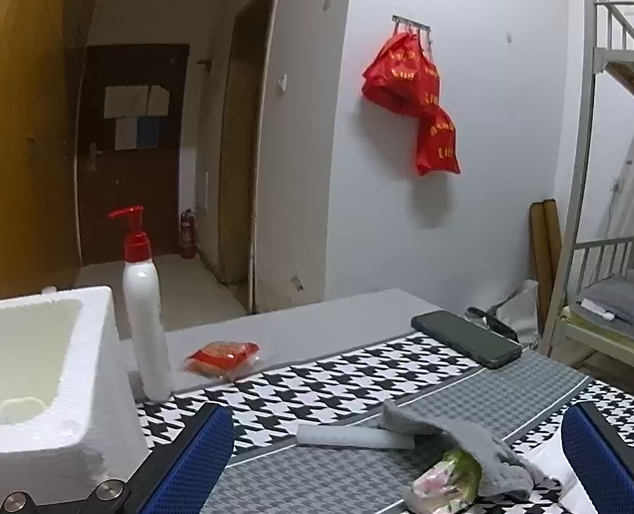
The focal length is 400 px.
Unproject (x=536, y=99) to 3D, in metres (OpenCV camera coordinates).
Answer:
(1.197, -0.939, 1.887)

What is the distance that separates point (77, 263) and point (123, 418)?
3.59 metres

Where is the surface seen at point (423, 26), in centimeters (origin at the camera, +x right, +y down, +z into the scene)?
(39.9, -99.2, 144.1)

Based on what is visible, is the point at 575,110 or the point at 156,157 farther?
the point at 156,157

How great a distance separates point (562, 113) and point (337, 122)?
1631mm

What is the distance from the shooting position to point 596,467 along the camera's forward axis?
0.07m

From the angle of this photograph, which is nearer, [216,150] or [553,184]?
[553,184]

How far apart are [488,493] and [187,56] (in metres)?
4.02

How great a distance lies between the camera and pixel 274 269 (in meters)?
2.01

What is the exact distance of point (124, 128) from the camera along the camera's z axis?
3.27 m

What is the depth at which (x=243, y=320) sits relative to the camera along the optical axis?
1.933 ft

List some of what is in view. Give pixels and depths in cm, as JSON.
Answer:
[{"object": "grey sock", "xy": [461, 439], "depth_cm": 25.8}, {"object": "floral pouch", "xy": [442, 489], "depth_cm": 24.2}]

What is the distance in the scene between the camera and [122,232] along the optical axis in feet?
11.49

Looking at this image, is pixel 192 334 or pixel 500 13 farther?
pixel 500 13

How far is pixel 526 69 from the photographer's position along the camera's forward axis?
179.5 centimetres

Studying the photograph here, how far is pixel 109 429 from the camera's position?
0.15m

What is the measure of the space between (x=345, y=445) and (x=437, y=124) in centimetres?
144.1

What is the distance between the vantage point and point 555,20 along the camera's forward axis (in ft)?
5.89
